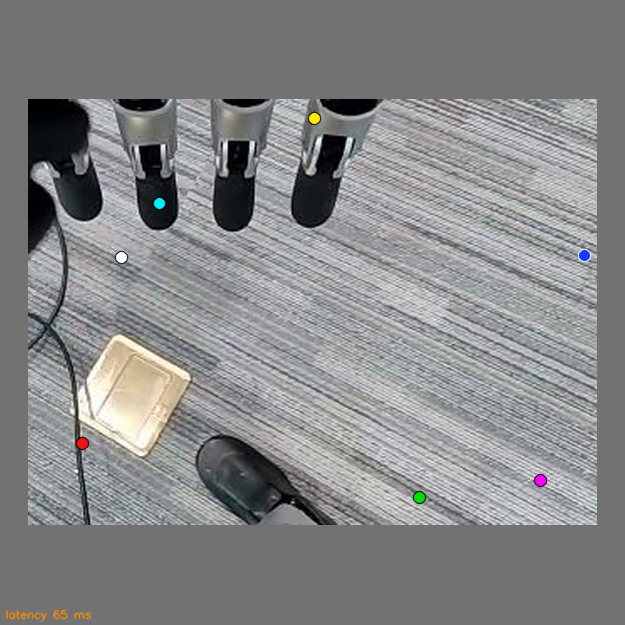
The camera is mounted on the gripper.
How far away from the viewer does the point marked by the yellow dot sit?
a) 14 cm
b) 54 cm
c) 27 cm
a
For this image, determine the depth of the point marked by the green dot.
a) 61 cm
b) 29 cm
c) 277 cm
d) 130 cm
a
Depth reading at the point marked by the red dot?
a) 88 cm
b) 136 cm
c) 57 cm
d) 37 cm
c
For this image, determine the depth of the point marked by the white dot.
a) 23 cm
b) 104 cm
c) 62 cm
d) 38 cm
c
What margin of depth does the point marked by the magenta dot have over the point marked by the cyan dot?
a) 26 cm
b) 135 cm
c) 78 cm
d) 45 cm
d
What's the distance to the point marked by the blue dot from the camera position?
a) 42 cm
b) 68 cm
b
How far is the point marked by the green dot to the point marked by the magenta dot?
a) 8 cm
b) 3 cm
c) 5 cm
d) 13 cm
d
